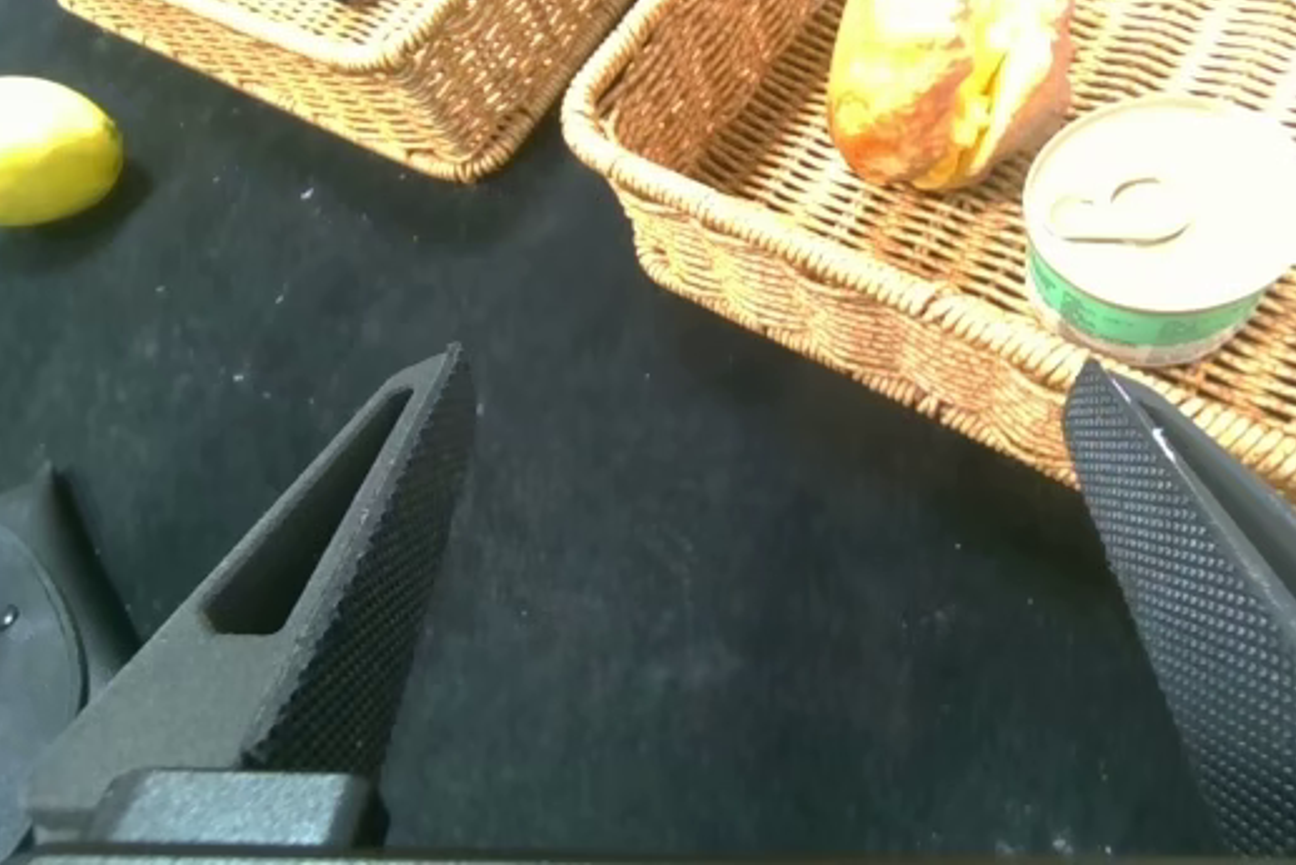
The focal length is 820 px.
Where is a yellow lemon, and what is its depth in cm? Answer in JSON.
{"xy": [13, 151], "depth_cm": 36.7}
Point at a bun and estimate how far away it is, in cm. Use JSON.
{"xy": [941, 63], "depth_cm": 21.1}
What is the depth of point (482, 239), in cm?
32.6
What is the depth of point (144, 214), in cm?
39.6
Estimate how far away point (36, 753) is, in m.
0.25
